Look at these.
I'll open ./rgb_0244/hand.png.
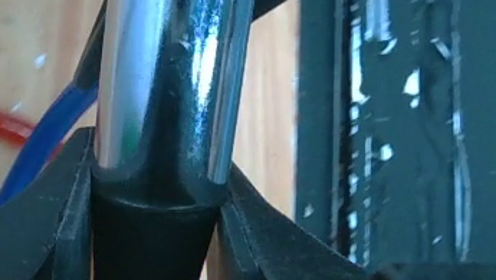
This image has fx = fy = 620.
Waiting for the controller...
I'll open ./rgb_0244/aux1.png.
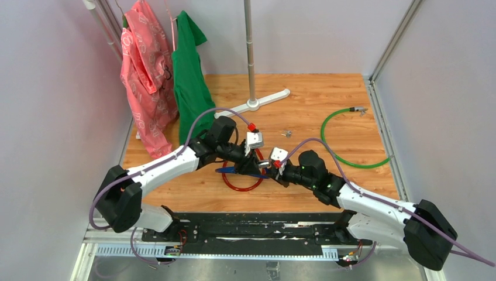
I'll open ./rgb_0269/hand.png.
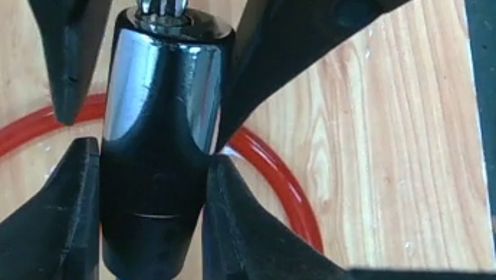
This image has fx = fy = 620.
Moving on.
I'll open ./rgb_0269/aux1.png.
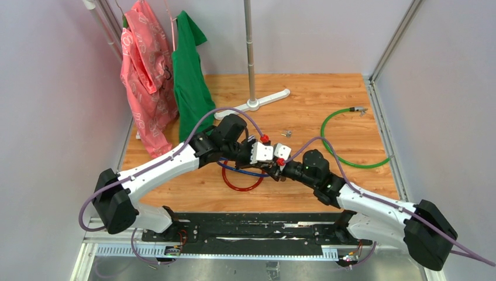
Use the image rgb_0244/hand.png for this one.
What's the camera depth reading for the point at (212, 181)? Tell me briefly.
Maybe 115 millimetres.

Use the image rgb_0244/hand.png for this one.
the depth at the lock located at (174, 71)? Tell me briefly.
Estimated at 102 millimetres.

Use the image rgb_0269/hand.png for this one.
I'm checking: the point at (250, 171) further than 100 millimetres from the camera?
yes

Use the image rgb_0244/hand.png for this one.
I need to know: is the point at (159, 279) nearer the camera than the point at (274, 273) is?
no

